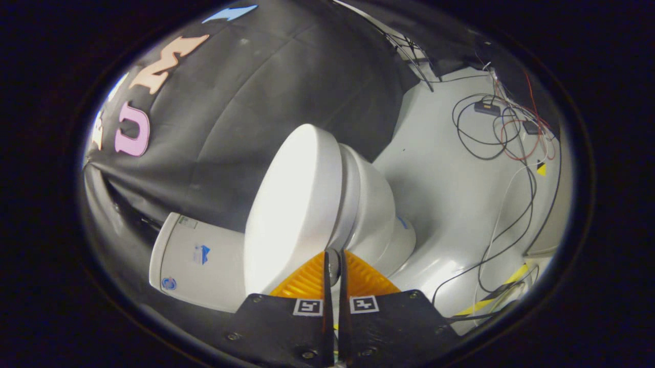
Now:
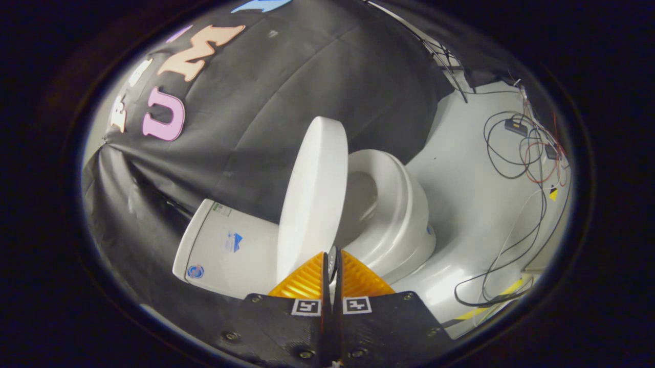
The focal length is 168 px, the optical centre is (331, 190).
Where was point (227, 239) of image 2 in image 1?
[195, 252]
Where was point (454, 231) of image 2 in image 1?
[435, 222]
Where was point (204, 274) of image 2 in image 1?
[177, 285]
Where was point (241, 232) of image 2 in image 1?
[208, 244]
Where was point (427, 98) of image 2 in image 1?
[389, 91]
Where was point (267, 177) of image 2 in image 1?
[232, 186]
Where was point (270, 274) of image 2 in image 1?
[239, 283]
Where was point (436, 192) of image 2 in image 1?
[408, 185]
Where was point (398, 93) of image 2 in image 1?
[358, 87]
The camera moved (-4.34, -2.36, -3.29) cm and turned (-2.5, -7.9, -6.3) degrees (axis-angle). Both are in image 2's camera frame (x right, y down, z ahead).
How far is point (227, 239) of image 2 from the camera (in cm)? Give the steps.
In image 1: (195, 252)
Lens distortion: too large to triangulate
Estimated depth ≈ 40.7 cm
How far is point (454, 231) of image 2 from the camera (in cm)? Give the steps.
In image 1: (435, 222)
Lens distortion: too large to triangulate
Estimated depth ≈ 45.6 cm
